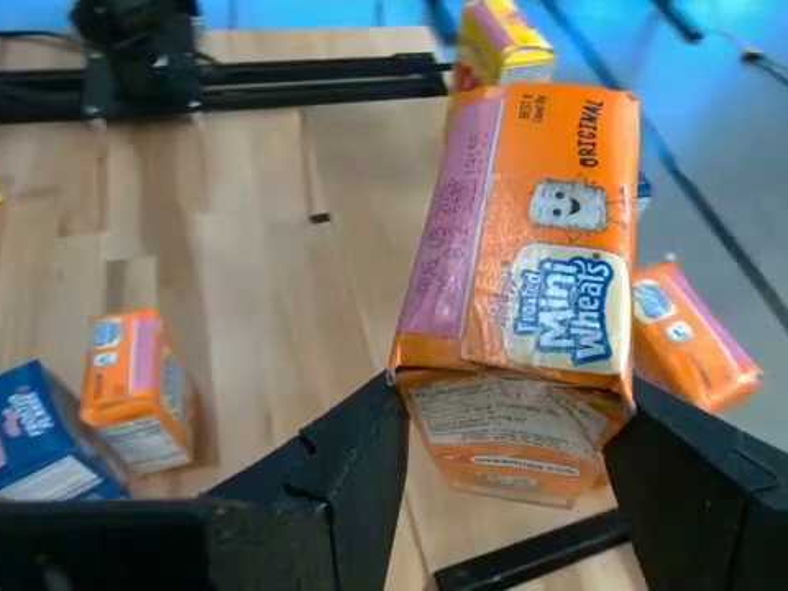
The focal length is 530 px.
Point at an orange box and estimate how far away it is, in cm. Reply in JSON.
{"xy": [511, 343], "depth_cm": 8.8}
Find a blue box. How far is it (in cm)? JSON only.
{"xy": [41, 465], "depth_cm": 30.0}
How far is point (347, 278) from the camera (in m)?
0.555
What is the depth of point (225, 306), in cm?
51.3
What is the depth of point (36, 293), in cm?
48.8
